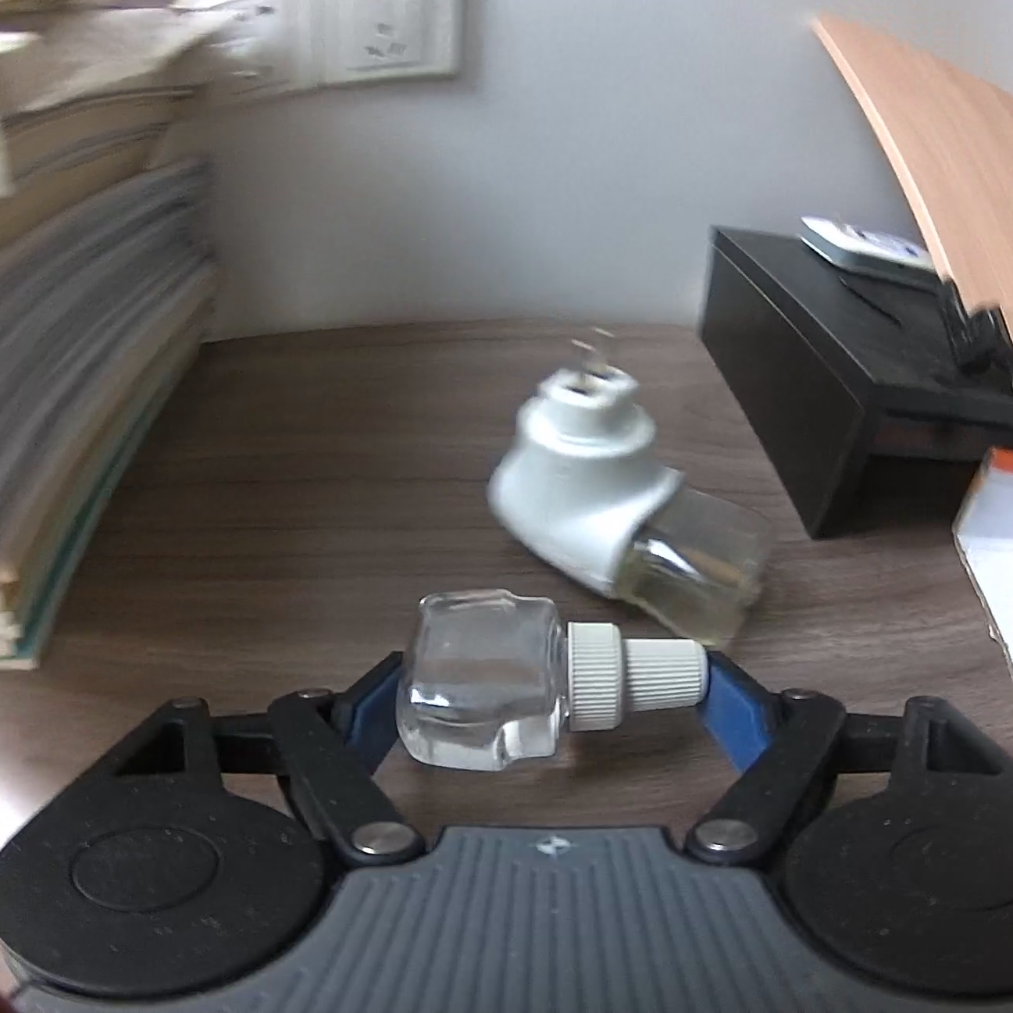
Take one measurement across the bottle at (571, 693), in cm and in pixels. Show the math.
True span ≈ 6.1 cm
Edge pixels: (404, 667), (664, 708)
Apparent span = √((664 - 404)² + (708 - 667)²) = 263 px
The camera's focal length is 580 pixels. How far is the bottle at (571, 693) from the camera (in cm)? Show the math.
Distance from the camera = focal length · true span / apparent span = 580 · 6.1 / 263 = 13.5 cm
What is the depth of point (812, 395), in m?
0.221
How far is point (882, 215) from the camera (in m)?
0.326
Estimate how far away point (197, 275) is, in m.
0.305
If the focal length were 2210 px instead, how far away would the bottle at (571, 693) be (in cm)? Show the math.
Distance from the camera = focal length · true span / apparent span = 2210 · 6.1 / 263 = 51.3 cm
